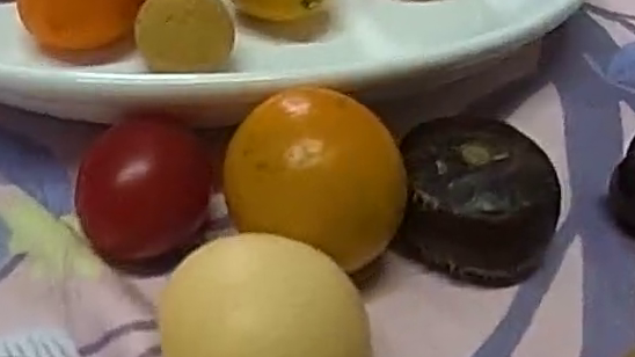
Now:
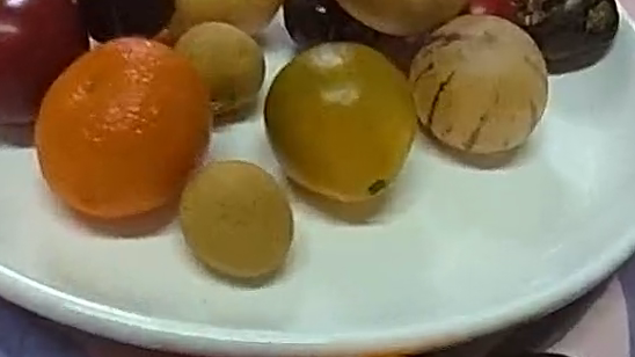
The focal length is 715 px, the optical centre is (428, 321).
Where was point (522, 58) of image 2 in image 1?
out of view
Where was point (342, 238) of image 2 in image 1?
[283, 50]
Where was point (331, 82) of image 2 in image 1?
out of view
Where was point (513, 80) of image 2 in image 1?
out of view
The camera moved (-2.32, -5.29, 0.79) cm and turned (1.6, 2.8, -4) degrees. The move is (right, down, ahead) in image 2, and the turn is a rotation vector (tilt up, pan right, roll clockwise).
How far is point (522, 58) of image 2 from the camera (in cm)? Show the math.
Same point in image 1: out of view, so can't triangulate
Depth by eye ≈ 19.3 cm
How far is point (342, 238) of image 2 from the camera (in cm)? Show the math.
Same point in image 1: (283, 50)
Lens distortion: too large to triangulate
Depth by eye ≈ 18.3 cm
